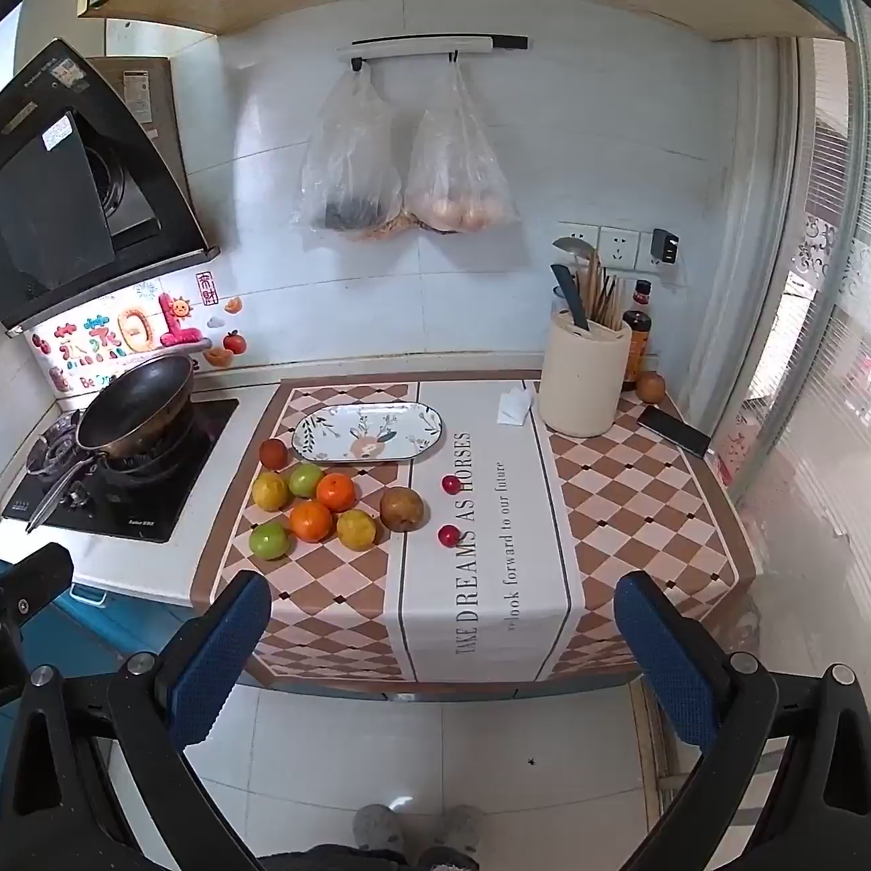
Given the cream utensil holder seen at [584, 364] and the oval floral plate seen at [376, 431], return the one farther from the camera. The oval floral plate
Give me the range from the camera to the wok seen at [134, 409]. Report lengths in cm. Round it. About 76 cm
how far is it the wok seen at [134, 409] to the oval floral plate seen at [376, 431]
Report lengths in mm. About 589 mm
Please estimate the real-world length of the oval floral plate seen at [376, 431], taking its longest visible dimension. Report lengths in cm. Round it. About 28 cm
